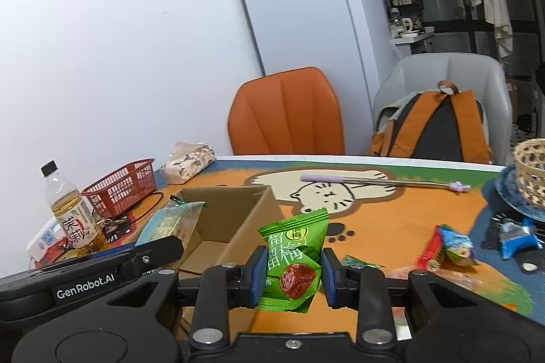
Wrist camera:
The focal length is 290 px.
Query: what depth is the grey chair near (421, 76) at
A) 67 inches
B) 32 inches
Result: B) 32 inches
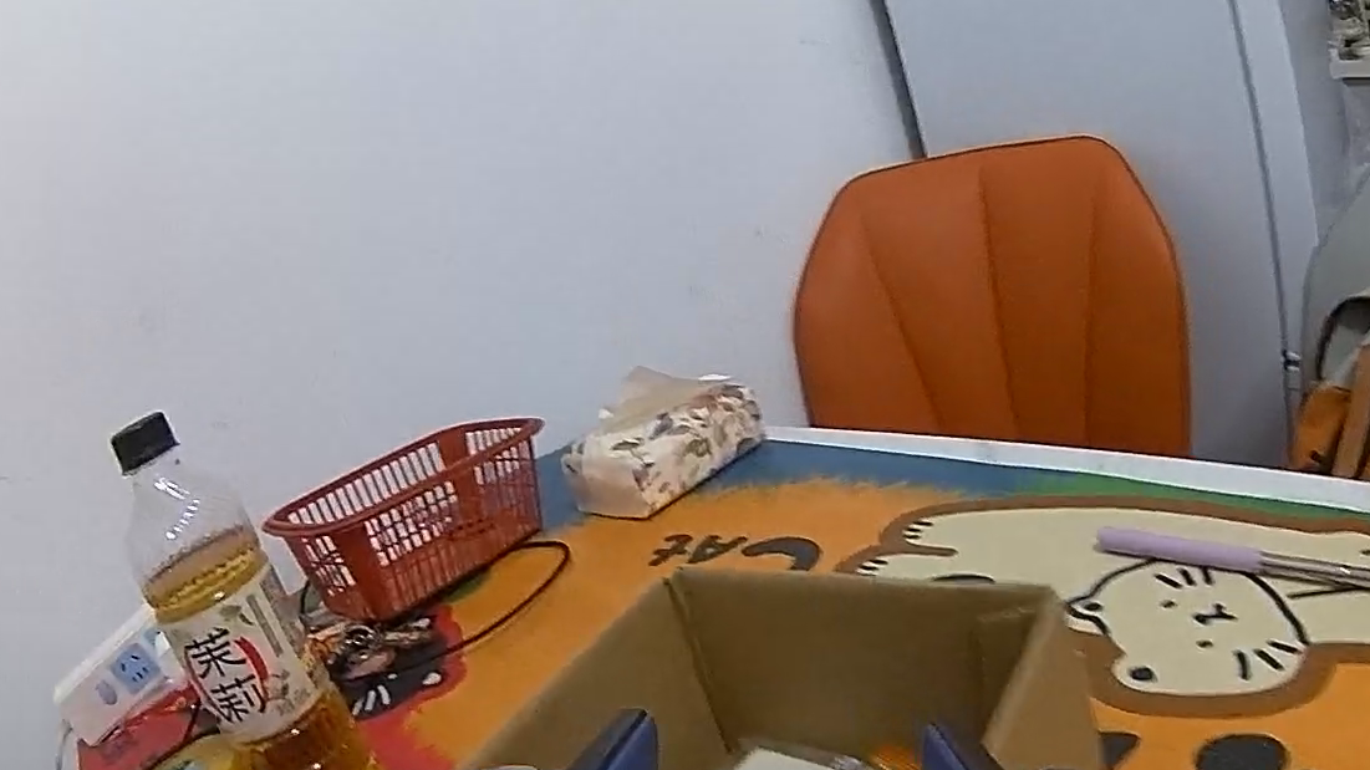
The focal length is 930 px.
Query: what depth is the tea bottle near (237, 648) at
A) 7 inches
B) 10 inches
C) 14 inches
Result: C) 14 inches
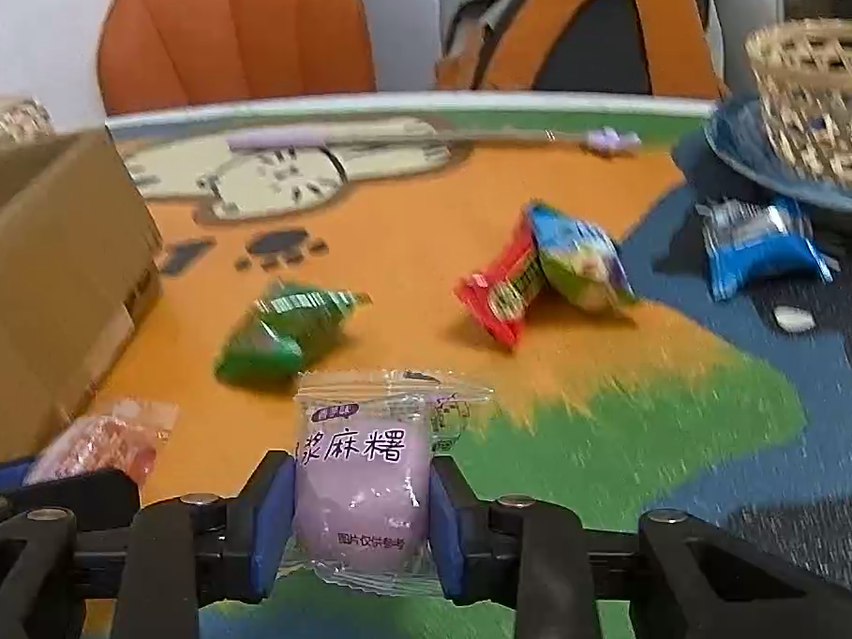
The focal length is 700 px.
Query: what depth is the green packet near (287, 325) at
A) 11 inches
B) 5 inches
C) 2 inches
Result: A) 11 inches
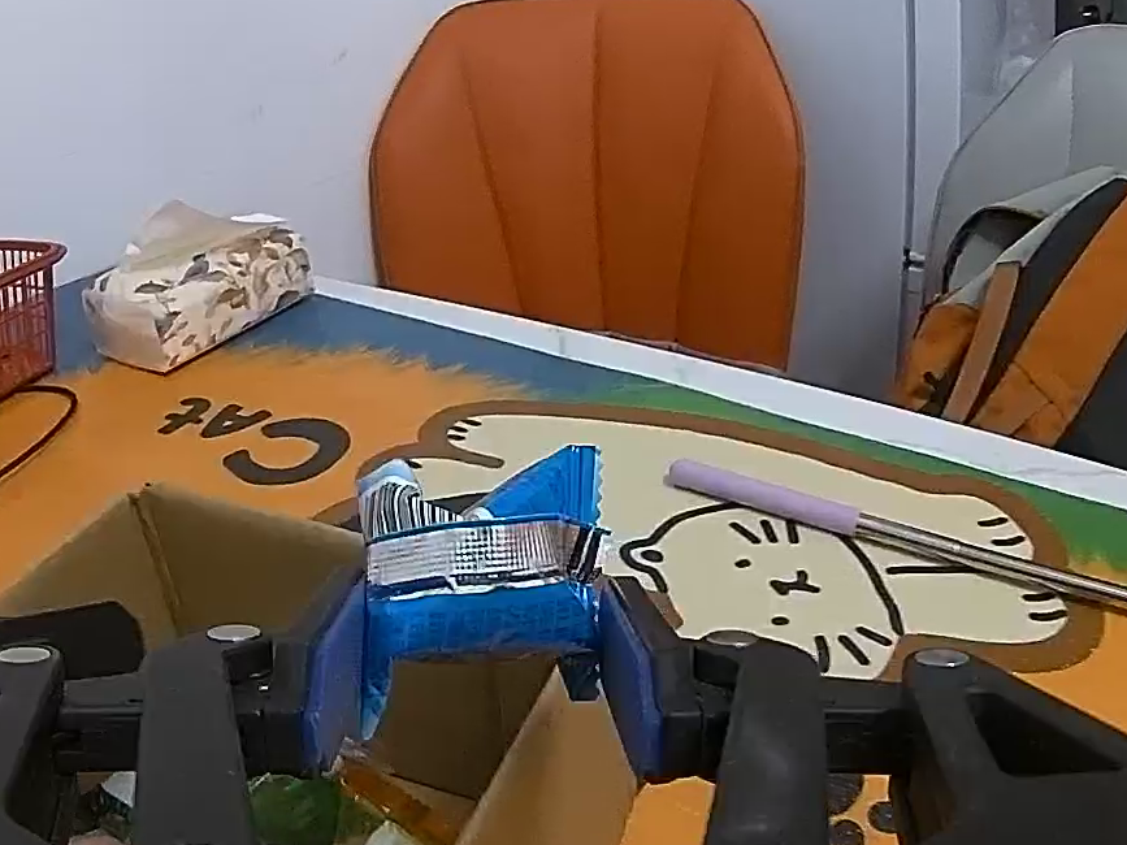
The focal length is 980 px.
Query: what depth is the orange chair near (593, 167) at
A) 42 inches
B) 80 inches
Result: A) 42 inches
